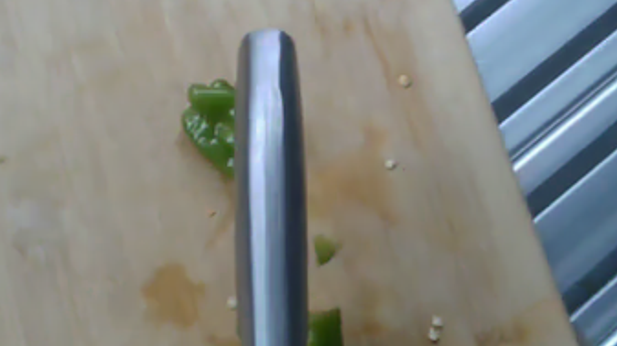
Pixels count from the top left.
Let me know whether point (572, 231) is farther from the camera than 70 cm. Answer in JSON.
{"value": false}
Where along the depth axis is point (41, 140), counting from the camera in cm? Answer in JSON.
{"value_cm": 33.1}
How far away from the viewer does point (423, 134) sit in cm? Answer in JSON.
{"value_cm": 33.9}
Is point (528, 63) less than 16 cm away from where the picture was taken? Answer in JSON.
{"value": false}
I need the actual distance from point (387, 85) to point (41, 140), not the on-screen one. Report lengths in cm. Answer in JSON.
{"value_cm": 14.3}
